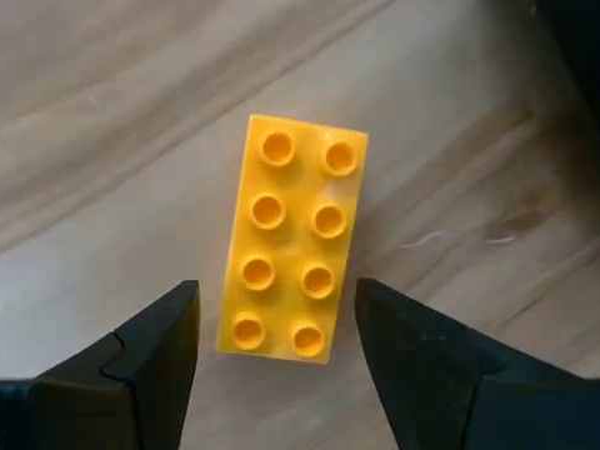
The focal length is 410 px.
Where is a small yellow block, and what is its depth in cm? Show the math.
Pixel: (304, 156)
Edges: (274, 356), (309, 124)
Apparent size = sqrt((309 - 274)^2 + (356 - 124)^2) = 235 px
Physical size: about 6.3 cm
Depth = focal length * physical size / apparent size = 410 * 6.3 / 235 = 11.0 cm
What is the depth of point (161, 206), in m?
0.126
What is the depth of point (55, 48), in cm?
11.9
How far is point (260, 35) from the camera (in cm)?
12.1
